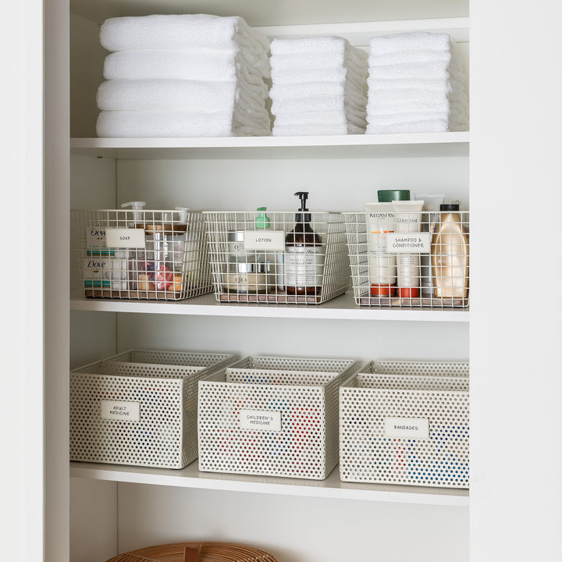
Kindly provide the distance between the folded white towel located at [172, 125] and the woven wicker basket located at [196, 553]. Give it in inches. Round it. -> about 38 in
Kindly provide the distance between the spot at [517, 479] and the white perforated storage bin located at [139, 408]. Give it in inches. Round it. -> about 31 in
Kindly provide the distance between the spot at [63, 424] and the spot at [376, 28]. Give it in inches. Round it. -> about 43 in
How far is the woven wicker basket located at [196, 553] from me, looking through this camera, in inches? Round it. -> about 99 in
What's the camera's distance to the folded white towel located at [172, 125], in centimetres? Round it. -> about 221 cm
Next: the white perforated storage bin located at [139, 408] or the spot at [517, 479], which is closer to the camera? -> the spot at [517, 479]
